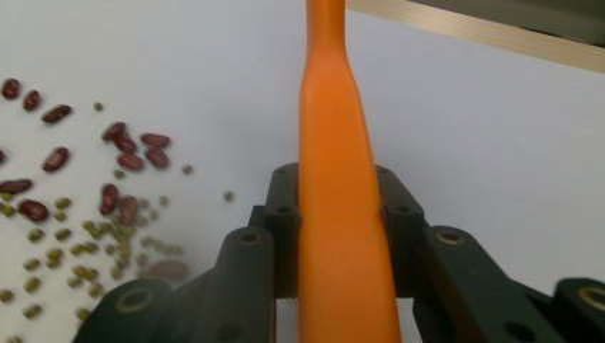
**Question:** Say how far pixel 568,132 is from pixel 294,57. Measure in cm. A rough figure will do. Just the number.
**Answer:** 20

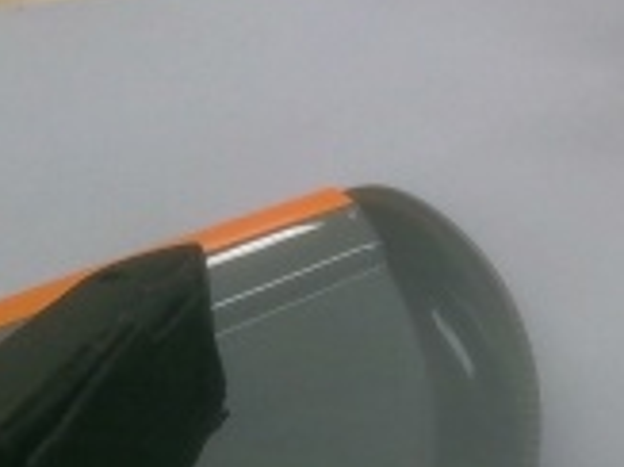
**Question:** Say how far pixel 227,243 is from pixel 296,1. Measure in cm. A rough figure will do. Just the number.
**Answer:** 17

